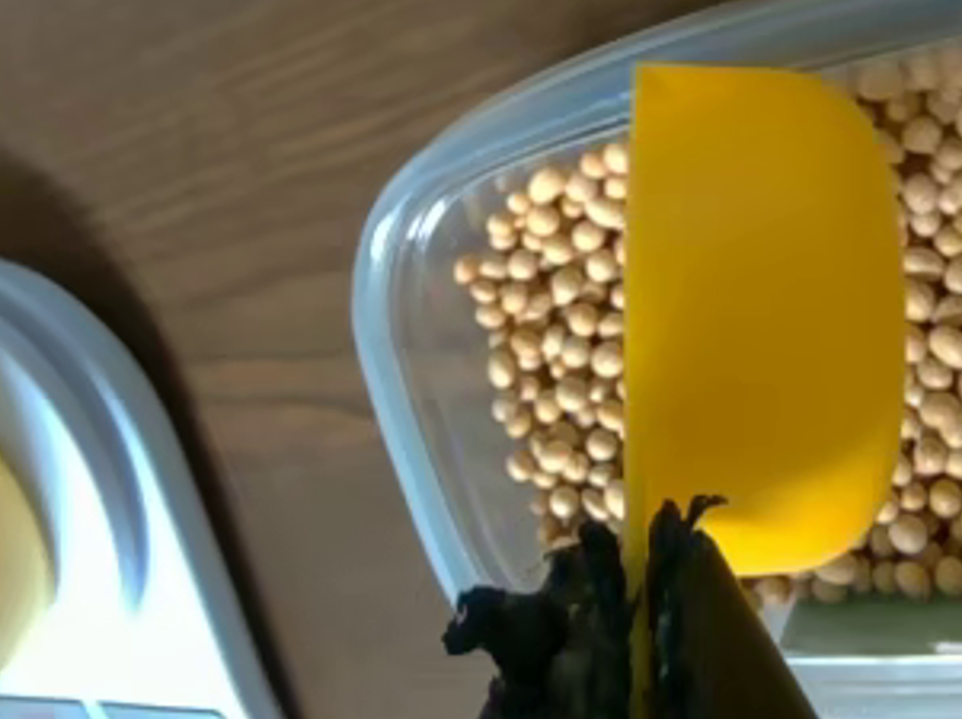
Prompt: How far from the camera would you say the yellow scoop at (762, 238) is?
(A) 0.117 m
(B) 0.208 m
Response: A

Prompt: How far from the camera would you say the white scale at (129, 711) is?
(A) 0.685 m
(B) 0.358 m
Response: B

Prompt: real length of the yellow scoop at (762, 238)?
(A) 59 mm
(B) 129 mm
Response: A

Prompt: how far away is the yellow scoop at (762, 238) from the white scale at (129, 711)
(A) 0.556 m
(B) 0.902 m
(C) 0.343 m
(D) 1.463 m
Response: C

